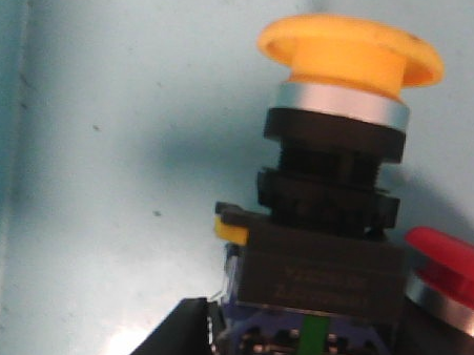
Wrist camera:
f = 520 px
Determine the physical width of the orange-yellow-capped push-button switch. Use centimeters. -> About 1.2 cm across.
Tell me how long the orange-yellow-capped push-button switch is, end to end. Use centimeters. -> Roughly 3.8 cm at its longest.
